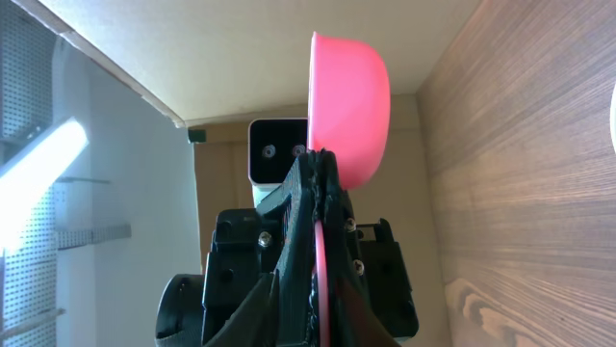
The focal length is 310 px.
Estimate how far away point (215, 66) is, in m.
0.694
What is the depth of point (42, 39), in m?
2.061
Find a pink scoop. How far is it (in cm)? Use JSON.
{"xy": [349, 80], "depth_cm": 12.0}
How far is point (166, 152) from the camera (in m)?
2.256
